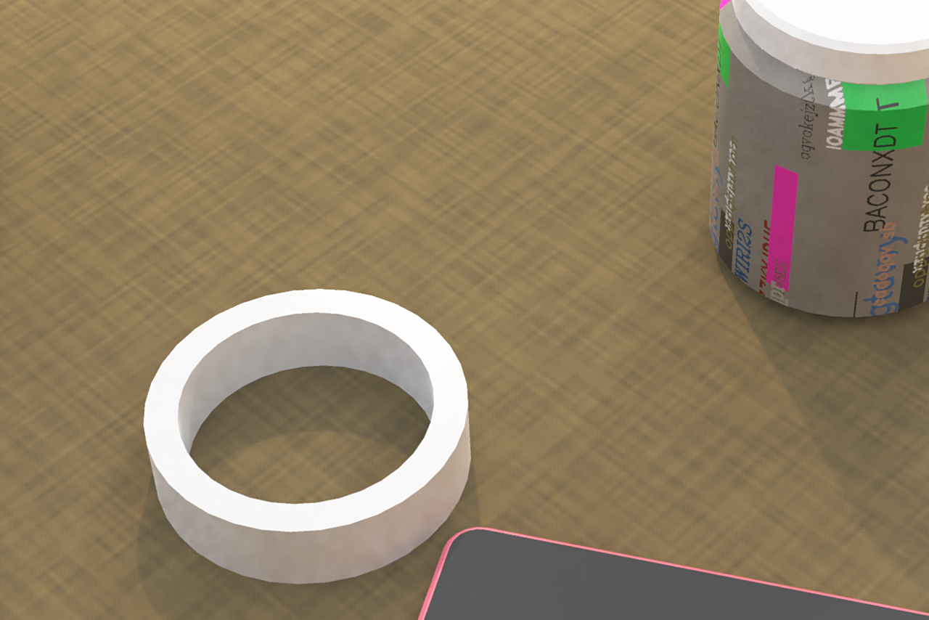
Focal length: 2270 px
[request] Please report the distance between the lens and point (411, 364). Reply in plain English.
[reply] Point (411, 364) lies at roughly 0.692 m from the camera.
[request] Is the separation between point (625, 414) and the camera under 1.6 m? Yes or no?
[reply] Yes
[request] Report the depth value at point (333, 613). Reply in plain English.
[reply] The camera sees point (333, 613) at a depth of 0.647 m.
[request] What's the depth to point (745, 373)? Reply in plain English.
[reply] The distance between the lens and point (745, 373) is 0.706 m.
[request] How much distance lies between point (333, 613) and point (411, 364), point to point? Reply in plain English.
[reply] The real-world distance between point (333, 613) and point (411, 364) is approximately 0.086 m.
[request] Tell me: point (438, 615) or point (236, 131), which is nearer the camera? Reply in plain English.
[reply] In the depth comparison of point (438, 615) and point (236, 131), the closer one is point (438, 615).
[request] Along the viewing direction, how far away is point (491, 87)? Reply in plain English.
[reply] The camera's distance to point (491, 87) comes out to 0.806 m.
